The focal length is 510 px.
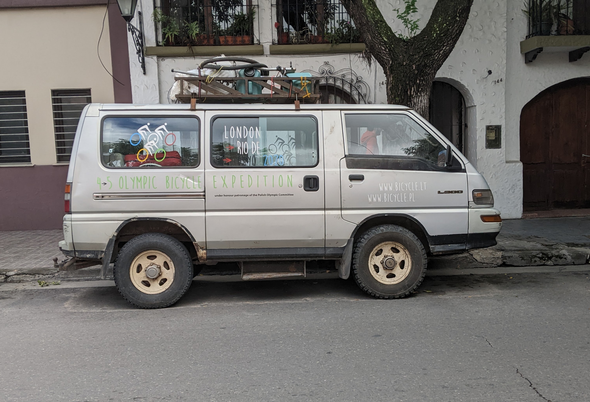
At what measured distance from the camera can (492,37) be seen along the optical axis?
9.86 metres

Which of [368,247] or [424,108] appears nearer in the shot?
[368,247]

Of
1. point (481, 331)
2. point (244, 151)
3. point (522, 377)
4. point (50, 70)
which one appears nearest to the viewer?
point (522, 377)

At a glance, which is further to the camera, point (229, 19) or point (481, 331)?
point (229, 19)

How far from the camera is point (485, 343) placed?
4135mm

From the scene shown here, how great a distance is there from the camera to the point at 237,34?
10.0 meters

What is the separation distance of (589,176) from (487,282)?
19.5 feet

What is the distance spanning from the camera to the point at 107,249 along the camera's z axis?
17.1 feet

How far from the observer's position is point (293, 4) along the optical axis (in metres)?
9.96

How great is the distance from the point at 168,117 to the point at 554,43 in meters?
7.64

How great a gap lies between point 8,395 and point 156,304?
6.52 ft

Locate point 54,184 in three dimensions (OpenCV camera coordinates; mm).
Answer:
(-4717, -318, 9956)

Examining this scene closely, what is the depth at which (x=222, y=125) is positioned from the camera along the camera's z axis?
5304 millimetres

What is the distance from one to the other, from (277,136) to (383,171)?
1.18 metres

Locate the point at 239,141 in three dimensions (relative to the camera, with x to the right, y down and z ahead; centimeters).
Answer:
(-57, -62, 530)

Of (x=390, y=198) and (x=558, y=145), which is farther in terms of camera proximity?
(x=558, y=145)

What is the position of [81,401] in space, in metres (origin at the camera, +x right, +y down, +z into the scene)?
(-1.37, 1.29, 3.26)

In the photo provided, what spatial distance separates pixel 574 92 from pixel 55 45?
10.4 meters

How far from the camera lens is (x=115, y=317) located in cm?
507

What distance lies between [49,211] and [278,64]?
535 cm

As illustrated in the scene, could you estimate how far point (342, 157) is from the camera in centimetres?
535

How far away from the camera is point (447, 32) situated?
699cm

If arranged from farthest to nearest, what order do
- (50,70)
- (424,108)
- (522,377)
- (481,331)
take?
1. (50,70)
2. (424,108)
3. (481,331)
4. (522,377)
